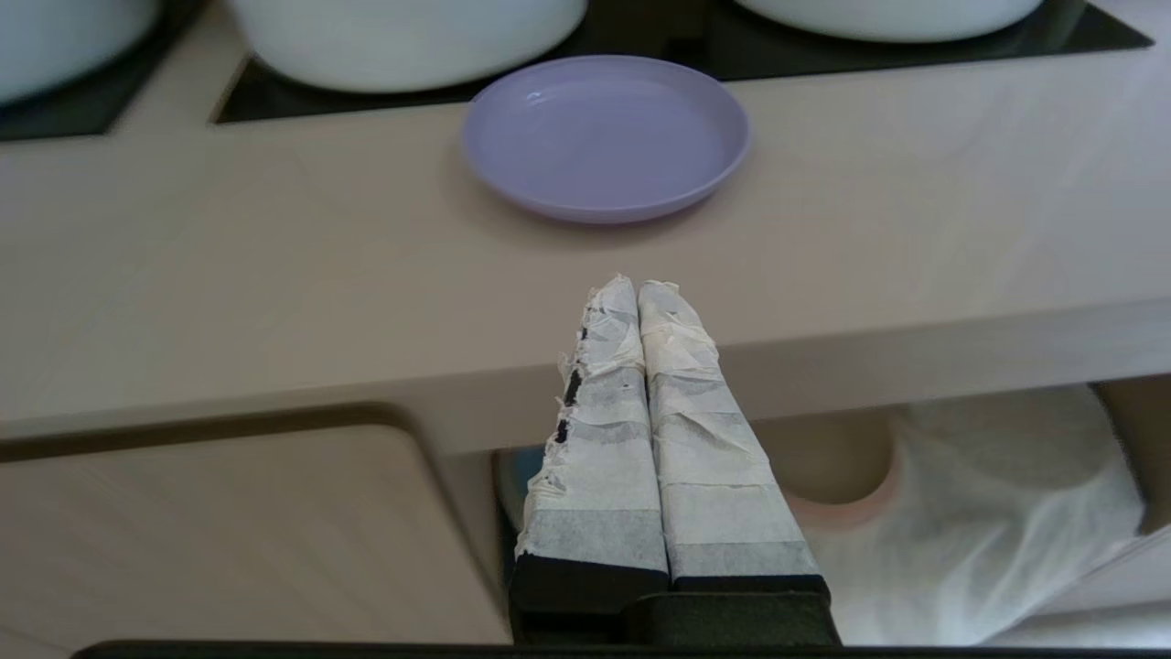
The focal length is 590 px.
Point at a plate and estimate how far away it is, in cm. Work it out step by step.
Pixel: (607, 135)
Endpoints: (461, 140), (751, 140)
Apparent size = 751 − 461 = 290 px
Actual size ≈ 19.8 cm
Distance from the camera = focal length × actual size ÷ apparent size = 590 × 19.8 ÷ 290 = 40.3 cm
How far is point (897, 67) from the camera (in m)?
0.506
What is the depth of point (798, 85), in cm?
49.4
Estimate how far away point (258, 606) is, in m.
0.517
